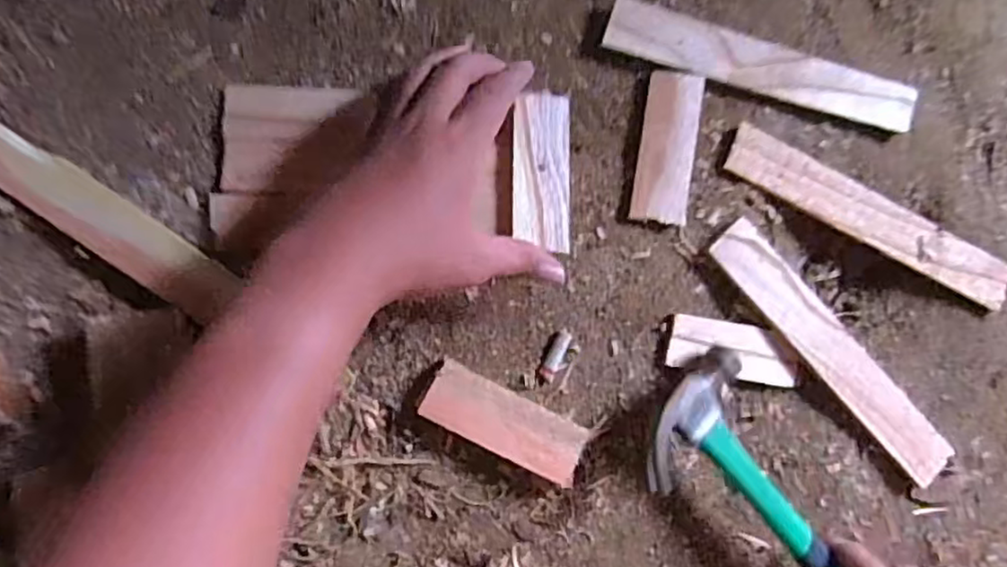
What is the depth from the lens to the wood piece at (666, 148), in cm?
45.5
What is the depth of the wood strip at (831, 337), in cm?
46.0
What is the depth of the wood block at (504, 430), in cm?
42.7
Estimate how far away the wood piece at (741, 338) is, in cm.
45.1
